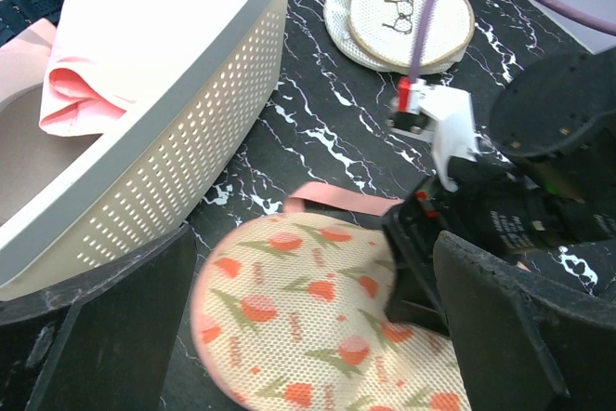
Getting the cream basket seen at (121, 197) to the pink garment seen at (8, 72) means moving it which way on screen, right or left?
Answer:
Left.
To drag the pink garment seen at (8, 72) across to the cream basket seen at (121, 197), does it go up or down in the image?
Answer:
Down.
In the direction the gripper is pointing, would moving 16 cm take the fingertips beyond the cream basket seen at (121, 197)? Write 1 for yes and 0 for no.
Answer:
1
